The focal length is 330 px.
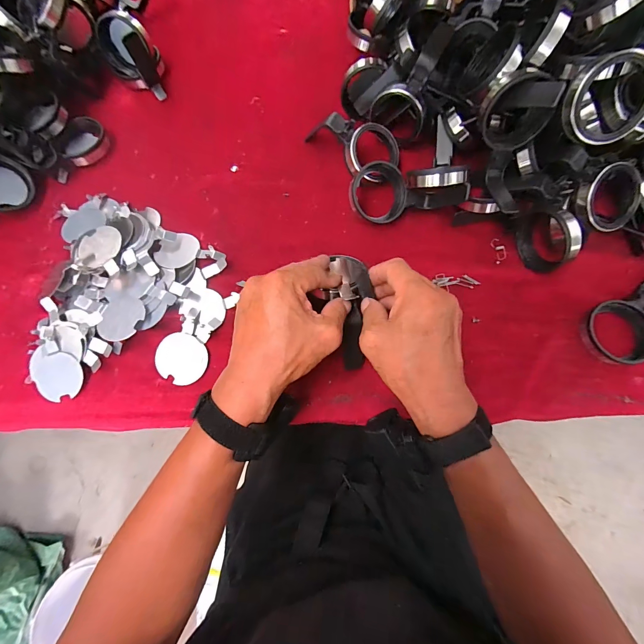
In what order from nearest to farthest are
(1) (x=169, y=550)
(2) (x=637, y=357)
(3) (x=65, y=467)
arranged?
(1) (x=169, y=550), (2) (x=637, y=357), (3) (x=65, y=467)

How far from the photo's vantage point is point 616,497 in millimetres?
1010

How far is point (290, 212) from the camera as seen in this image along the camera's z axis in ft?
1.42

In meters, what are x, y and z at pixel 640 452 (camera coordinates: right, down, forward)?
(0.967, 0.397, 0.993)

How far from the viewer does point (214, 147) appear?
0.47 metres

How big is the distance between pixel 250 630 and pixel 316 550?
0.10m

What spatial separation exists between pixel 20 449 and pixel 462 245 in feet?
4.73

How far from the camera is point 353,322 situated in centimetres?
34.1

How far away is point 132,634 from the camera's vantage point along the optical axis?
240mm

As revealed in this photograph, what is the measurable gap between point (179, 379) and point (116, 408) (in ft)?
0.25

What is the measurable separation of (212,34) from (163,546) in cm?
68.8

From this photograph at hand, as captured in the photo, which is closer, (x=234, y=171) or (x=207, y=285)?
(x=207, y=285)

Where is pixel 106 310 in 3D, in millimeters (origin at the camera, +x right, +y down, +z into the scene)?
(-252, -13, 383)

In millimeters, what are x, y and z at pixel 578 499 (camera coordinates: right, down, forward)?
(819, 566, 1043)

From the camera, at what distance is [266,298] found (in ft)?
0.92

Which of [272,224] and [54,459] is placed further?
[54,459]

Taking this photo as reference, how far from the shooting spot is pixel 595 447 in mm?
1030

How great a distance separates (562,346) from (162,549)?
0.44 m

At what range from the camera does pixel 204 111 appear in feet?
1.60

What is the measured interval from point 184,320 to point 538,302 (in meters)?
0.42

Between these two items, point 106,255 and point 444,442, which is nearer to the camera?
point 444,442

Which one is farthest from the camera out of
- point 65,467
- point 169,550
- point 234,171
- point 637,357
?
point 65,467

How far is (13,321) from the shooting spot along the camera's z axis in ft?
1.30
